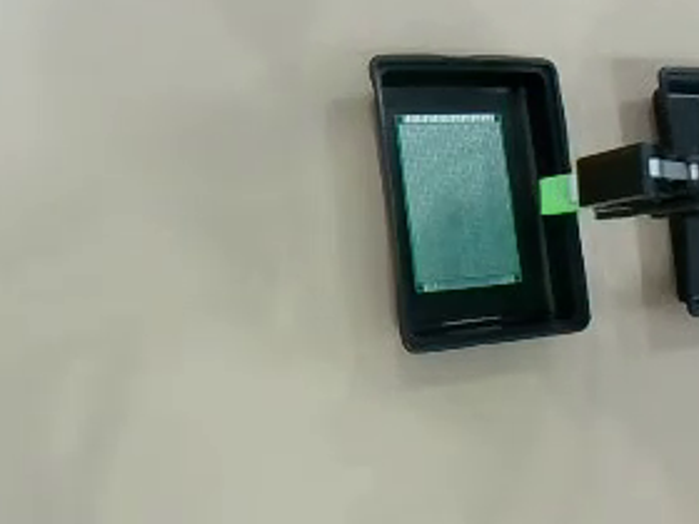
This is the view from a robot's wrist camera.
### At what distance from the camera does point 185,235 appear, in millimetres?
546

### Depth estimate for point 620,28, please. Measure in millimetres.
668

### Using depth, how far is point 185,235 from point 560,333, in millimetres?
251

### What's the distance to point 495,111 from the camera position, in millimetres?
623

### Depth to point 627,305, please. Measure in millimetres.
642

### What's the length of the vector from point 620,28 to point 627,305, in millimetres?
217

